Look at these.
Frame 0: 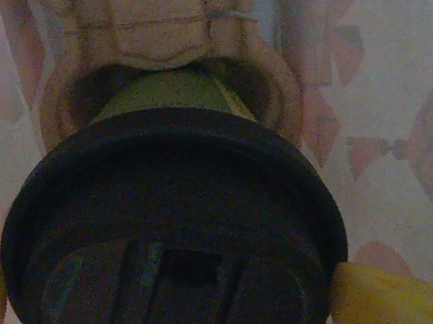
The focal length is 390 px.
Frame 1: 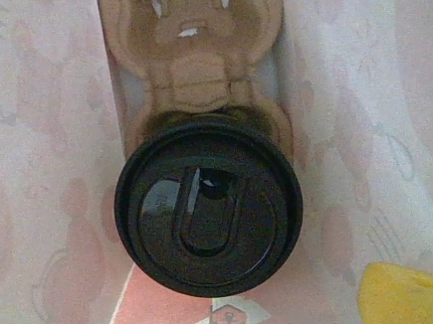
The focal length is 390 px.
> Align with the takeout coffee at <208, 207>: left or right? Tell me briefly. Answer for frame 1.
Right, judging by the image.
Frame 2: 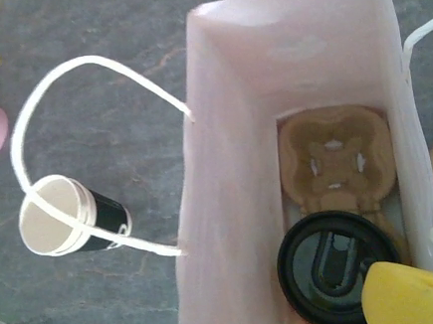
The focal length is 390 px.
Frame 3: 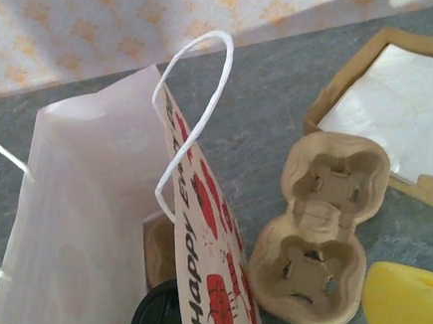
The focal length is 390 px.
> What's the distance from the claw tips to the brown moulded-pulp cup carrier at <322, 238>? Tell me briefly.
35.3 centimeters away.
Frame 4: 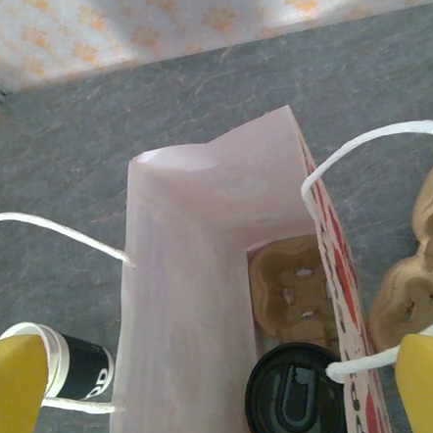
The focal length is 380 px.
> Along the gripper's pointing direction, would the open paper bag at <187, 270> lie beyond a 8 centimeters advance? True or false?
True
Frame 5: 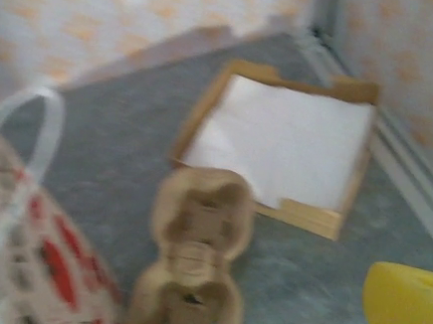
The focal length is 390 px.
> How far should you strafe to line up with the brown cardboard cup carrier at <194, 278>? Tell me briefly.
It's 2.7 centimeters to the right.
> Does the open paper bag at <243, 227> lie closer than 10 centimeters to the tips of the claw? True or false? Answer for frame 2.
False
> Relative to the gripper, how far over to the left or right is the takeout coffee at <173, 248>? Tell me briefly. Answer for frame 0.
Something like 0.1 centimeters to the right.
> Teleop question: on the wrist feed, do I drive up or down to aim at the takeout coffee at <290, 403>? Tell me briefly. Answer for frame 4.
Down, in the camera frame.
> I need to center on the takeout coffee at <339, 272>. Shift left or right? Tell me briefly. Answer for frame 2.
That's right.
